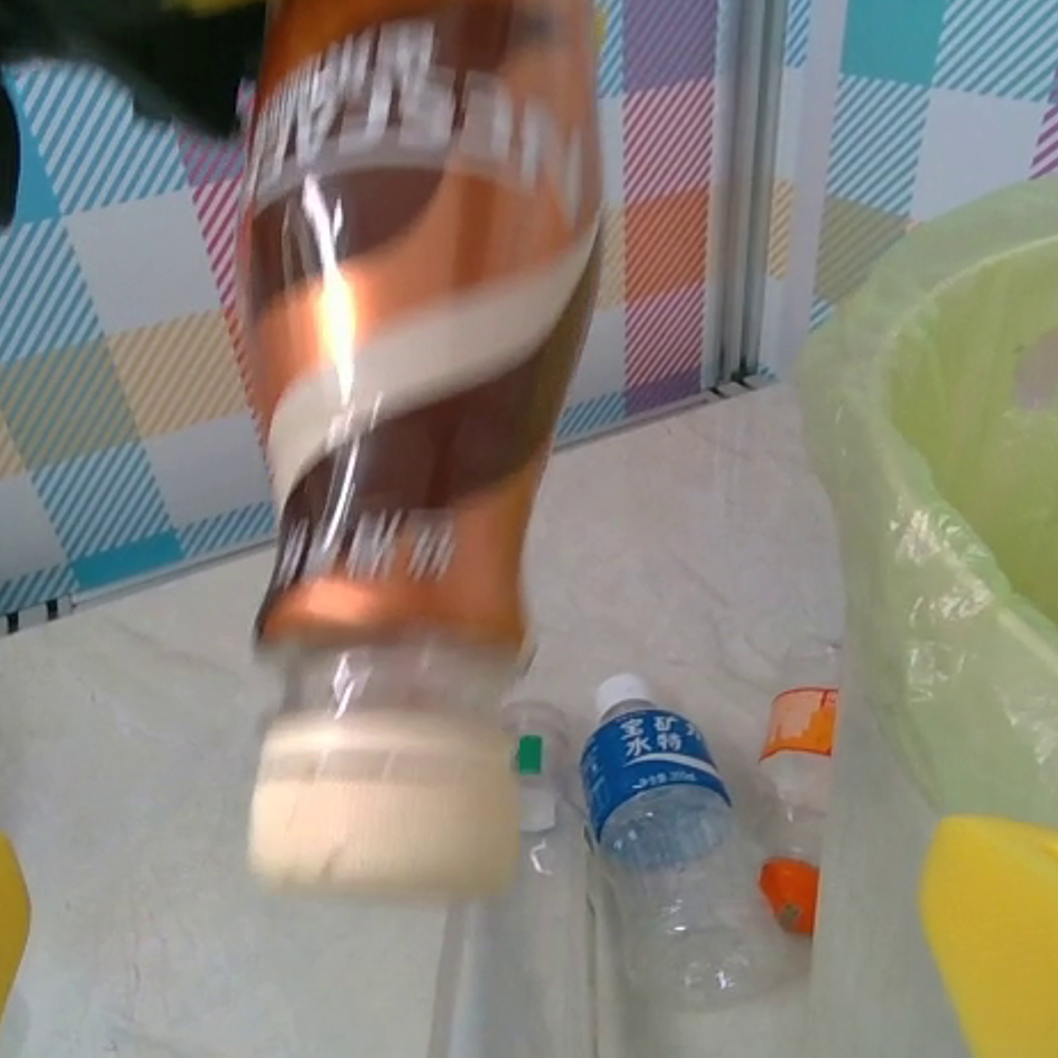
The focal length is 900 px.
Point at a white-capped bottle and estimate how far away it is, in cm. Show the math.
Position in the image: (697, 928)
Edges: (609, 679), (722, 1003)
Span in the image = √((722 − 609)² + (1003 − 679)²) = 343 px
True span ≈ 15.8 cm
Depth = focal length × true span ÷ span in the image = 900 × 15.8 ÷ 343 = 41.5 cm
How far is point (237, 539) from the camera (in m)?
0.78
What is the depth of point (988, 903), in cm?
8.2
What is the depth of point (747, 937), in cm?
40.1
